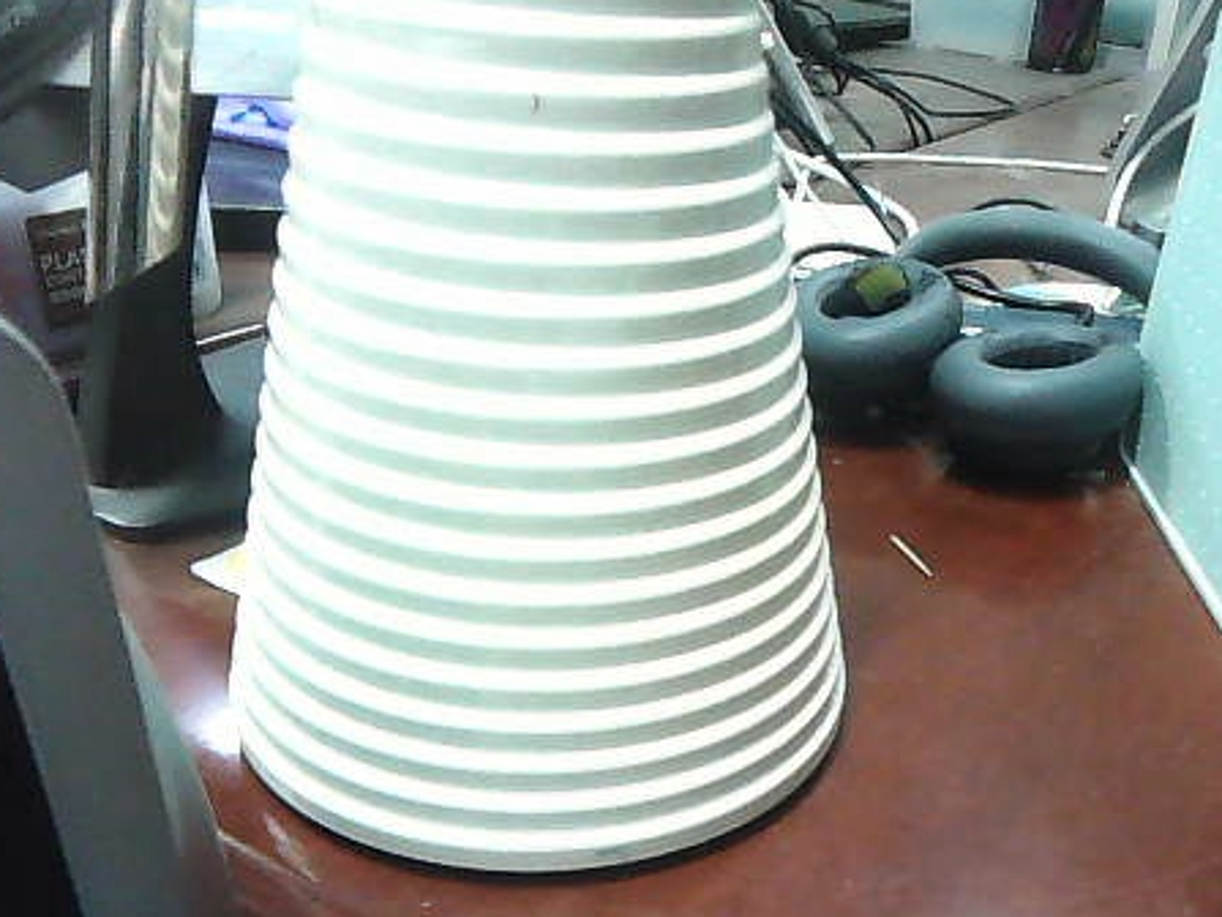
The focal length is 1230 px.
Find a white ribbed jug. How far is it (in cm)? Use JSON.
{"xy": [544, 424], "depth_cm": 25.7}
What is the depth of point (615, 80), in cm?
23.5
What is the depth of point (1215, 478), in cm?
42.7
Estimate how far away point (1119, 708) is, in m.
0.369
